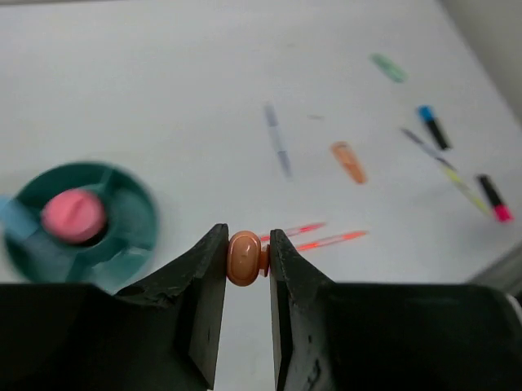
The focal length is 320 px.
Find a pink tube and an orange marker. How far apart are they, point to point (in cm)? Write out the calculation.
Pink tube: at (74, 214), depth ≈ 27.5 cm
Orange marker: at (243, 259), depth ≈ 13.8 cm
Gap across the image ≈ 15.4 cm
Depth gap = 27.5 − 13.8 = 13.7 cm
Distance = √(gap across the image² + depth gap²) = √(15.4² + 13.7²) = 20.6 cm
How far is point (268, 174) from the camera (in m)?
0.526
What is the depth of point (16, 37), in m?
0.473
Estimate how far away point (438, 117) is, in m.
0.703
